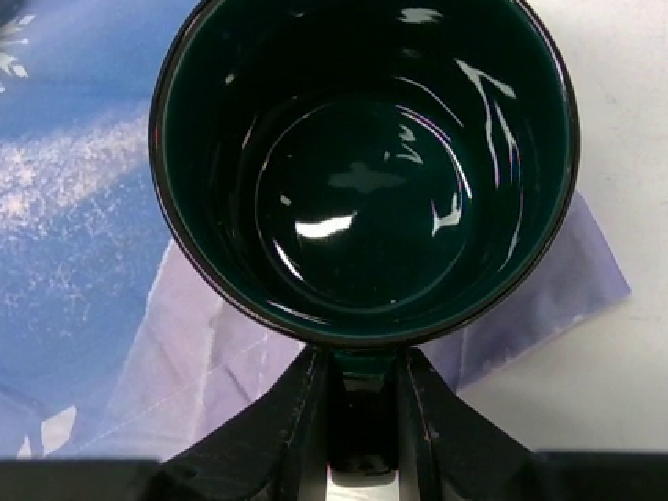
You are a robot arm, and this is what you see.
### Camera-to-pixel (x=550, y=46) range? (Unit: mm) Tell me briefly.
It's 125 mm away.

### Camera-to-pixel (x=343, y=390) range? (Unit: mm) Tell me briefly.
It's 141 mm away.

### Camera-to-dark green mug located at (x=360, y=134) range? (Unit: mm) Tell me briefly.
It's 187 mm away.

### Camera-to-pixel (x=462, y=160) range? (Unit: mm) Tell me briefly.
It's 177 mm away.

### Camera-to-pixel (x=179, y=193) range? (Unit: mm) Tell me briefly.
It's 136 mm away.

